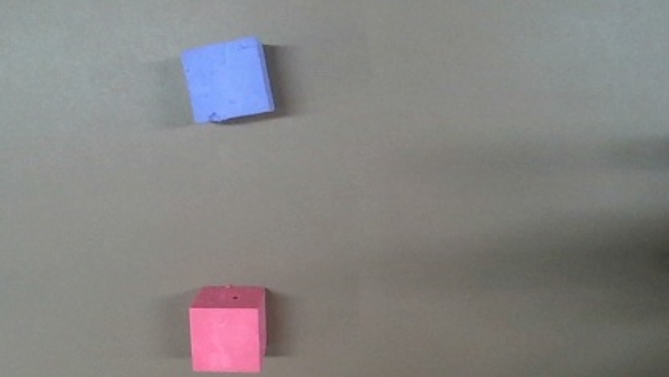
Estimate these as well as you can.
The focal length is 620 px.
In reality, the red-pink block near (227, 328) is 0.066 m wide.
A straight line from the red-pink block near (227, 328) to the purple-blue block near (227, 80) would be 0.208 m long.
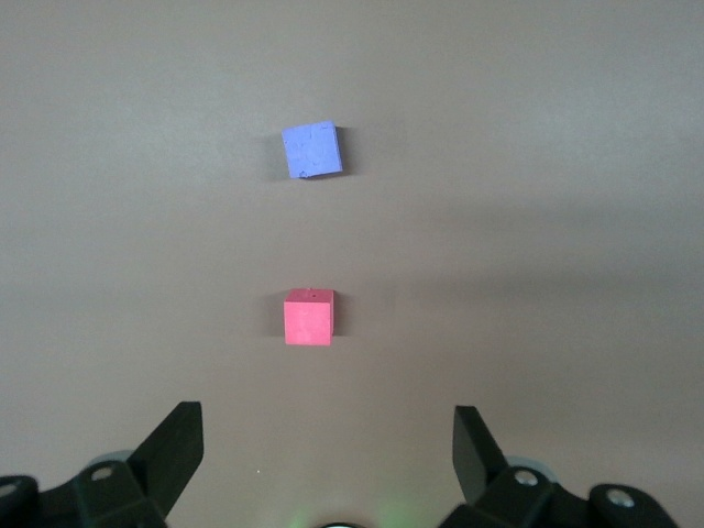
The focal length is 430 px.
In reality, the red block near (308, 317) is 0.064 m wide.
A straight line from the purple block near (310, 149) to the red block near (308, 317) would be 0.211 m long.
